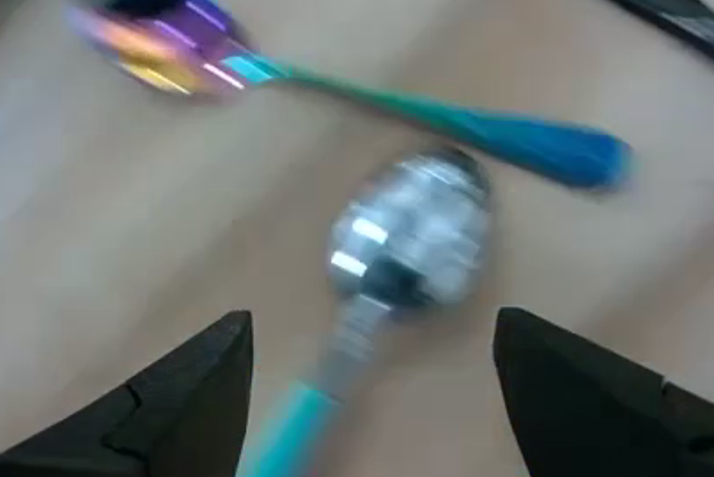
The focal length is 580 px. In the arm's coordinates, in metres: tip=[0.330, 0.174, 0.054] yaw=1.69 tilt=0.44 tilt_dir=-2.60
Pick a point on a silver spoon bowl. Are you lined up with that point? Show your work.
Silver spoon bowl: pixel (415, 236)
Where the gripper would land: (397, 308)
Gap right in the picture: about 0.006 m
Gap up in the picture: about 0.021 m
Picture right, in the arm's axes = (cos(yaw), sin(yaw)) = (cos(1.69), sin(1.69)) = (-0.119, 0.993)
Picture up, in the arm's axes = (-sin(yaw), cos(yaw)) = (-0.993, -0.119)
Move = gap right * picture right + gap up * picture up = 0.006 * (-0.119, 0.993) + 0.021 * (-0.993, -0.119) = (-0.022, 0.003) m
Target = tip + move = (0.330, 0.174) + (-0.022, 0.003) = (0.308, 0.177) m
Distance to move = sqrt((-0.022)^2 + 0.003^2) = 0.022 m
Lined up (within 0.02 m)? 0.022 >= 0.02, so no
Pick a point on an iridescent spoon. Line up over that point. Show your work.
Iridescent spoon: pixel (167, 45)
Where the gripper would land: (397, 308)
Gap right in the picture: about -0.073 m
Gap up in the picture: about 0.083 m
Picture right, in the arm's axes = (cos(yaw), sin(yaw)) = (cos(1.69), sin(1.69)) = (-0.119, 0.993)
Picture up, in the arm's axes = (-sin(yaw), cos(yaw)) = (-0.993, -0.119)
Move = gap right * picture right + gap up * picture up = -0.073 * (-0.119, 0.993) + 0.083 * (-0.993, -0.119) = (-0.074, -0.082) m
Target = tip + move = (0.330, 0.174) + (-0.074, -0.082) = (0.256, 0.092) m
Distance to move = sqrt((-0.074)^2 + (-0.082)^2) = 0.110 m
Already lined up (within 0.02 m)? 0.110 >= 0.02, so no
